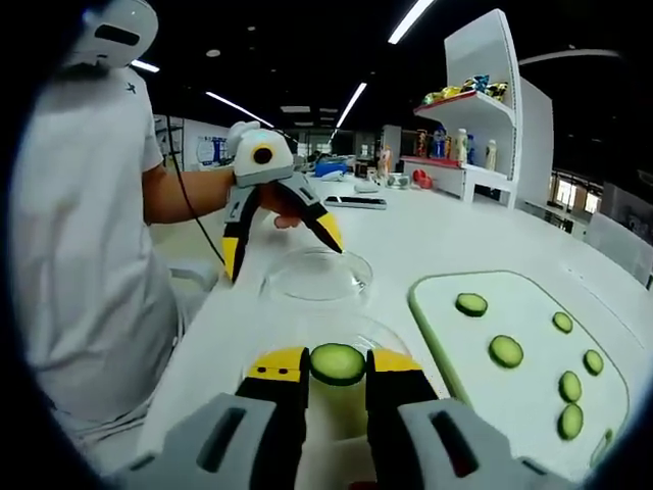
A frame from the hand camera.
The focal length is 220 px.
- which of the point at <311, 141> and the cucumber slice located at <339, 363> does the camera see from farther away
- the point at <311, 141>
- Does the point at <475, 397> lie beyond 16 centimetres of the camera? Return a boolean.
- false
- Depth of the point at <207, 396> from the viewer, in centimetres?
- ~9.0 centimetres
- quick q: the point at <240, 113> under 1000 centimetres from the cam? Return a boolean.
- true
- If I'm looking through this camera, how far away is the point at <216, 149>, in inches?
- ~193.3 inches
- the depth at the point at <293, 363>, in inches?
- ~3.4 inches
